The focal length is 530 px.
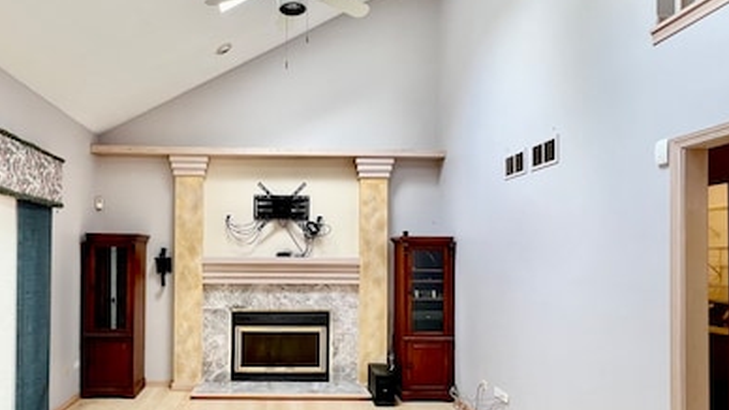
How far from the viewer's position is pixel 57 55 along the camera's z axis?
3.56 m

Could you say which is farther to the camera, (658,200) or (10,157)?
(10,157)

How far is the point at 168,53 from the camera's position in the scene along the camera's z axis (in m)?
4.52

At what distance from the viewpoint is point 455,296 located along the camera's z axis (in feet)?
17.9

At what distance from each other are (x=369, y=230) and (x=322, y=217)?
537 mm

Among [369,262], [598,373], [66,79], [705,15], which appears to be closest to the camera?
[705,15]

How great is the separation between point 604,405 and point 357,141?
12.3 ft

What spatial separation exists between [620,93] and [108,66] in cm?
361

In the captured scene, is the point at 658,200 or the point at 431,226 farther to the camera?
the point at 431,226

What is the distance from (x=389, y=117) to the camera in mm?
6116

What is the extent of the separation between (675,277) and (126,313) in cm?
447

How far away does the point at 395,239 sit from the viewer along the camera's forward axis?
558cm

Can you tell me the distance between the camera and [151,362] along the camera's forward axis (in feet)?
17.5

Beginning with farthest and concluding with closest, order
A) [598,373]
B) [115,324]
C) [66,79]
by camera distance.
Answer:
[115,324] > [66,79] > [598,373]

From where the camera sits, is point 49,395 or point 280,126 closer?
point 49,395

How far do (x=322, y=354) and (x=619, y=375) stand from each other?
3.37 meters

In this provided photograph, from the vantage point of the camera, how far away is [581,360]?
3.26 m

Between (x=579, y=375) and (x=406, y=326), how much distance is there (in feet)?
7.57

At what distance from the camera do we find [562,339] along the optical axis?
137 inches

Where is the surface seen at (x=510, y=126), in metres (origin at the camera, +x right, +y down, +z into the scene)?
(1.09, -0.59, 4.41)

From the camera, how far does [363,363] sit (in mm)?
5661

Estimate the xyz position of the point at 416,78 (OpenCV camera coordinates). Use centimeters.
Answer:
(53, -140, 622)

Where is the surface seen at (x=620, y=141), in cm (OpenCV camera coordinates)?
(130, -31, 304)
